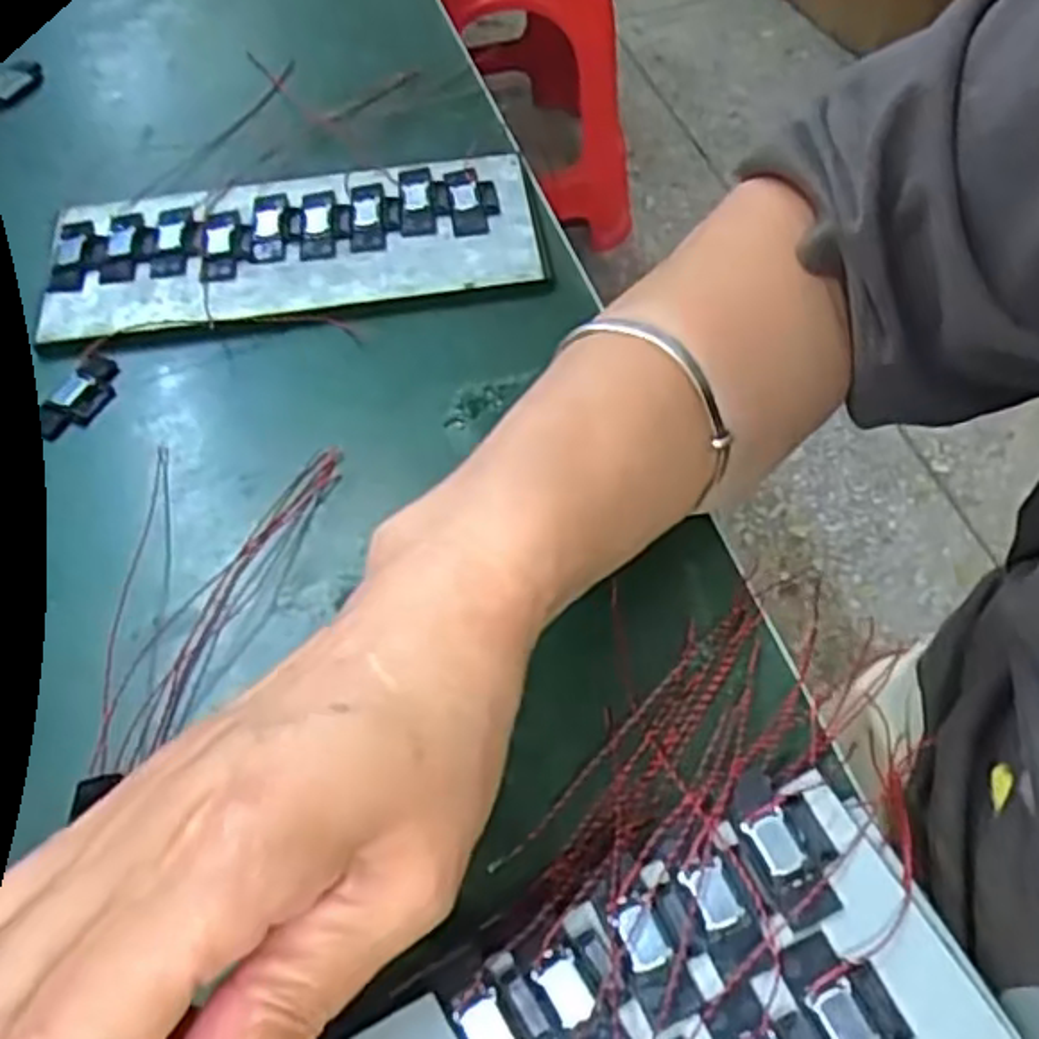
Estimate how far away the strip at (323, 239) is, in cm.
41.0
